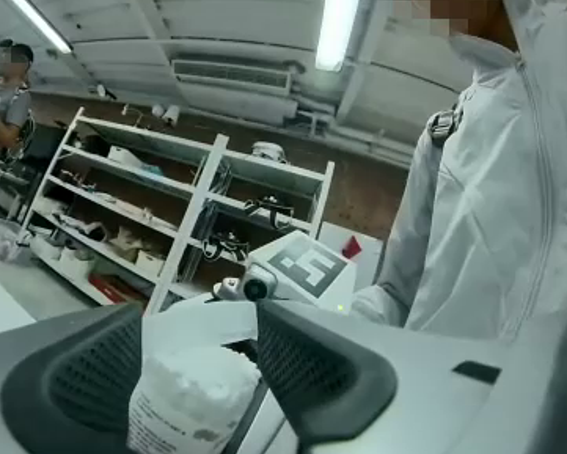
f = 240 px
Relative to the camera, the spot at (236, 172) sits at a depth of two hundred seventy-four centimetres.
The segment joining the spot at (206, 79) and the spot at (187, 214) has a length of one hundred fifty-eight centimetres.
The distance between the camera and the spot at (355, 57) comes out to two hundred three centimetres.
